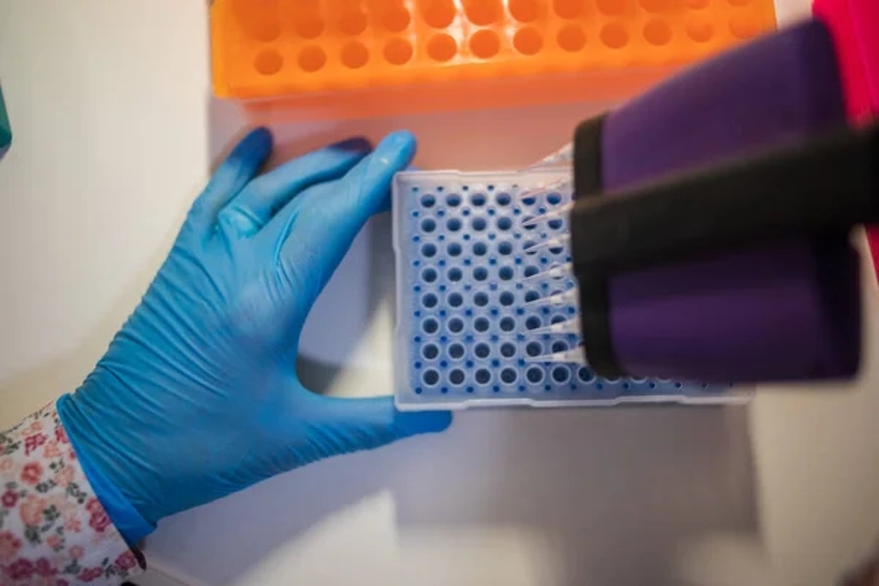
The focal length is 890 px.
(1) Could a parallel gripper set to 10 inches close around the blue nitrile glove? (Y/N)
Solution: Y
